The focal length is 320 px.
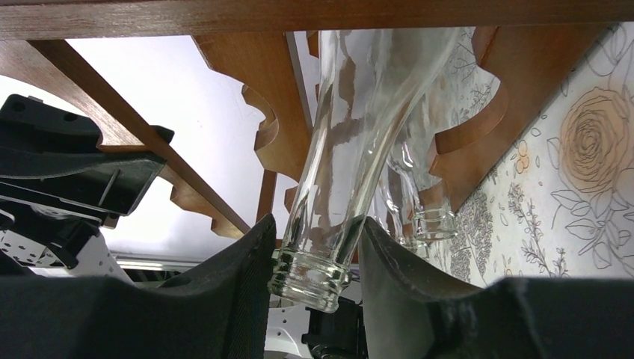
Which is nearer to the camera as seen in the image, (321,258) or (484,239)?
(321,258)

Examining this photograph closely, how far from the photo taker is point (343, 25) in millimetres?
107

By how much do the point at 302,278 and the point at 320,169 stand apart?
42 millimetres

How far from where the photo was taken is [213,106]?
24.35 inches

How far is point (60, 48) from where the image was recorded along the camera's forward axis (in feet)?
0.49

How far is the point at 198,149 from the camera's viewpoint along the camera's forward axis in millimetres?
688

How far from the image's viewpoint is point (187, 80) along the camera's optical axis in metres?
0.59

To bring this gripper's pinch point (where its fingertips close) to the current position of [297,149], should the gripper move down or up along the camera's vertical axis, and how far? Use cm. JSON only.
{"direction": "up", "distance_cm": 3.8}

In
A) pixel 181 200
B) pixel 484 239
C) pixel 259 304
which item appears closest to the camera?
pixel 259 304

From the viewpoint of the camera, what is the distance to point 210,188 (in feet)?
1.00

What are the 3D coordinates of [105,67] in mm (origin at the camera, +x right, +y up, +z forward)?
(-395, 213, 589)

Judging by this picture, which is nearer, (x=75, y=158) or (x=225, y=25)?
(x=225, y=25)

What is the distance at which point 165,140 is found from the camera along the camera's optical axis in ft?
0.76

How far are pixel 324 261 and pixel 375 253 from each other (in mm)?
32

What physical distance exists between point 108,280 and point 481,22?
0.377 feet

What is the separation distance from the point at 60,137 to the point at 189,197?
0.345ft

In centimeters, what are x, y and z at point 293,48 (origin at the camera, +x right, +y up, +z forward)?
(-1.1, 5.5, 13.3)

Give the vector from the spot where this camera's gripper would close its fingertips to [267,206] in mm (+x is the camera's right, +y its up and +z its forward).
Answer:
(-84, -18, 371)

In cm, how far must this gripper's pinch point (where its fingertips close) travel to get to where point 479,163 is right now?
11.1

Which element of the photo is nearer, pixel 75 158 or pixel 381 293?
pixel 381 293

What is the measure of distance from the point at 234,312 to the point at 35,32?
0.13 meters

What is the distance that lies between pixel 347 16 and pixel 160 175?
20.5 centimetres

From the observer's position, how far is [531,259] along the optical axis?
0.524ft

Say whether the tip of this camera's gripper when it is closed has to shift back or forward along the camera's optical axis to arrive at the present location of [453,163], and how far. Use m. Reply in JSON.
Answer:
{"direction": "forward", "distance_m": 0.045}

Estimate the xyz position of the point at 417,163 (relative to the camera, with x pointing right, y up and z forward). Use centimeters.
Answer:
(7.3, 1.5, 24.1)

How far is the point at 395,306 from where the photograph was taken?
0.223 ft

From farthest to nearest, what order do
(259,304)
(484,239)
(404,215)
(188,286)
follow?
(404,215), (484,239), (259,304), (188,286)
